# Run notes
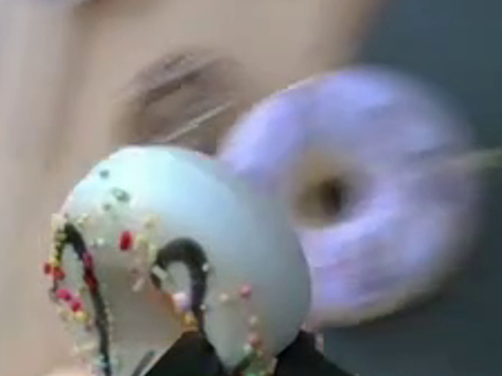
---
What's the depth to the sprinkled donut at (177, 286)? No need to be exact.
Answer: 11 centimeters
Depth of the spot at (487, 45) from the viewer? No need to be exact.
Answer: 26 centimeters
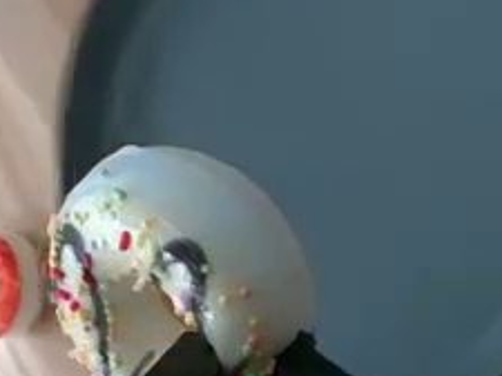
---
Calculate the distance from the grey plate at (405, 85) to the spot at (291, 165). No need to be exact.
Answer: 5 centimeters
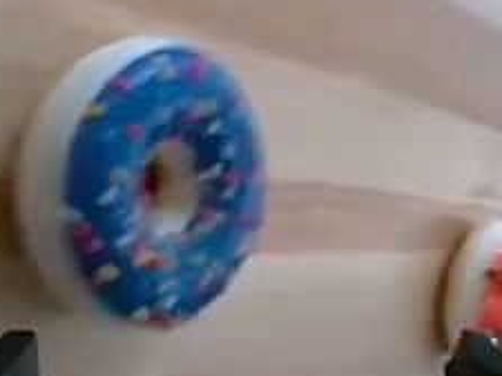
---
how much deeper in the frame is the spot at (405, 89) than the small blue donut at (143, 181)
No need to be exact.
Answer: 10 centimeters
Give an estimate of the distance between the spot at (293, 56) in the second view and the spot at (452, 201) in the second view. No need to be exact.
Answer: 8 centimeters
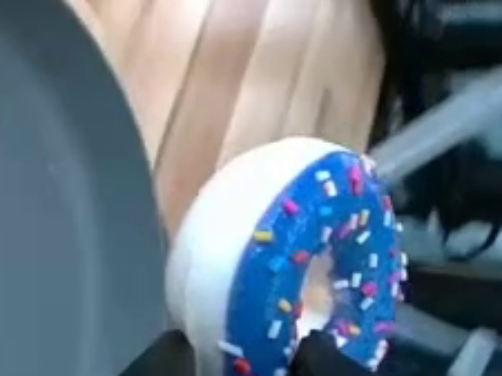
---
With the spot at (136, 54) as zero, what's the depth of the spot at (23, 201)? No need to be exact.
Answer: -6 centimeters
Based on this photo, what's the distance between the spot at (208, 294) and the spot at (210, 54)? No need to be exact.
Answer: 22 centimeters
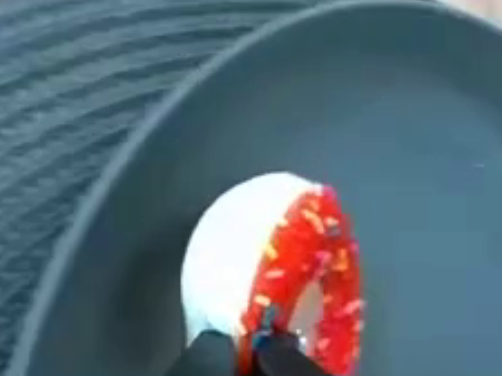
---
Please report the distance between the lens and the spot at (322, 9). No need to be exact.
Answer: 15 centimeters
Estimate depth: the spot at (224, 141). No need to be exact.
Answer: 14 centimeters
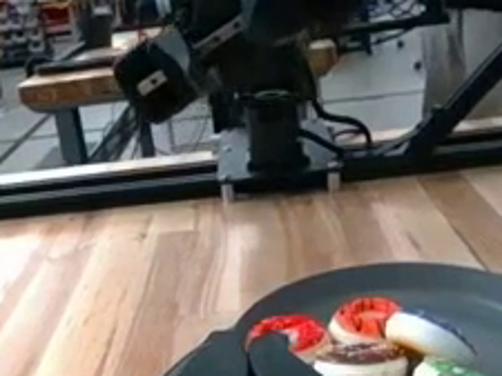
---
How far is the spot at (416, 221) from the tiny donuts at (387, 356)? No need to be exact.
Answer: 27 centimeters
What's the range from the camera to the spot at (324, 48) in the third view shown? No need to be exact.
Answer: 18 centimeters
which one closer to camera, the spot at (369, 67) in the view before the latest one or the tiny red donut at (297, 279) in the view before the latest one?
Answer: The tiny red donut at (297, 279) in the view before the latest one
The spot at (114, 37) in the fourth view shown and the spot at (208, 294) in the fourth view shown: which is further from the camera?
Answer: The spot at (114, 37) in the fourth view shown
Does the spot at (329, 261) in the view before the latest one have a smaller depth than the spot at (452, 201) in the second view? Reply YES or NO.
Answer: YES
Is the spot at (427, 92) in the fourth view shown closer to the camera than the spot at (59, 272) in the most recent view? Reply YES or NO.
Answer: YES
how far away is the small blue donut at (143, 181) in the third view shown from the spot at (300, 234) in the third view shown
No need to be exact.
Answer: 7 centimeters
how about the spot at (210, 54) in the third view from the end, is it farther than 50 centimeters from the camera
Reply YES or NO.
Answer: NO
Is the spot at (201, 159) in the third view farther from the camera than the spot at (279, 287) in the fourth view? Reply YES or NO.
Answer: YES
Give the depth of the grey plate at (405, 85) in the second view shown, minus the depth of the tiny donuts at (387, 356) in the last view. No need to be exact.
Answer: -14 centimeters
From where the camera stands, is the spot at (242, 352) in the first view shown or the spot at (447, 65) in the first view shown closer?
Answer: The spot at (242, 352) in the first view shown
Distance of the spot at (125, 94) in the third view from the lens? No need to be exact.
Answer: 11 centimeters
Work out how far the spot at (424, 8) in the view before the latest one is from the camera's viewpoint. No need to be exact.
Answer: 17 centimeters
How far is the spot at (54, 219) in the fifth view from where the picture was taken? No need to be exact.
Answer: 12 centimeters
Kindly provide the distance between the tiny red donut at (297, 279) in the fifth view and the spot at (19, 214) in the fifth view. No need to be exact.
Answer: 5 centimeters
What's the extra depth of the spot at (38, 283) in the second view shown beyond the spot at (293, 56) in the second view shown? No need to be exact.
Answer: 7 centimeters
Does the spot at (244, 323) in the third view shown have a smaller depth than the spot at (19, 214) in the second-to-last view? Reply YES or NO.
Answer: NO
